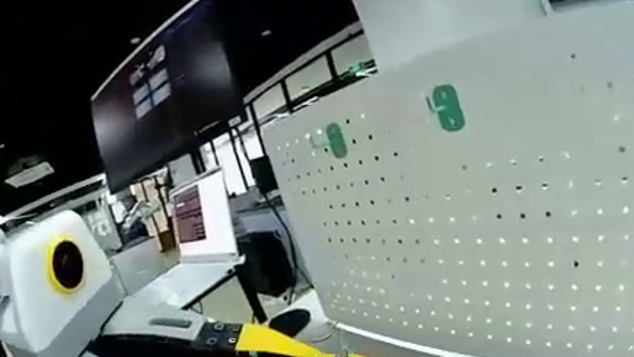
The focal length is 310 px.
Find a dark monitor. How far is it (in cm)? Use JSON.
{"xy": [263, 172], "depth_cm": 284.2}
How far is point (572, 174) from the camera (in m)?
0.203
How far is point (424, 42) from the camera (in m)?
2.481
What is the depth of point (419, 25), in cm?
243.8
